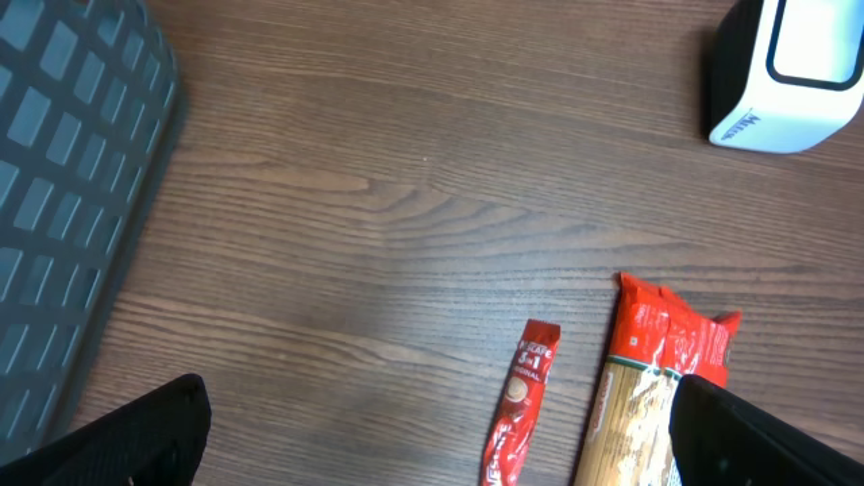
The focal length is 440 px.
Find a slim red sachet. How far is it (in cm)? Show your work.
Pixel: (505, 452)
Opposite edges: (502, 399), (539, 411)
Size in pixels = sqrt((539 - 502)**2 + (411 - 399)**2) = 39 px
Real size ~ 2.7 cm
Distance from the camera = focal length * real size / size in pixels = 440 * 2.7 / 39 = 30.5 cm
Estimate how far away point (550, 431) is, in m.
0.320
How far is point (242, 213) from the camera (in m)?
0.342
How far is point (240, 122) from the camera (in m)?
0.359
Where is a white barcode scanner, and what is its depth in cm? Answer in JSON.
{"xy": [787, 87], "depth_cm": 32.1}
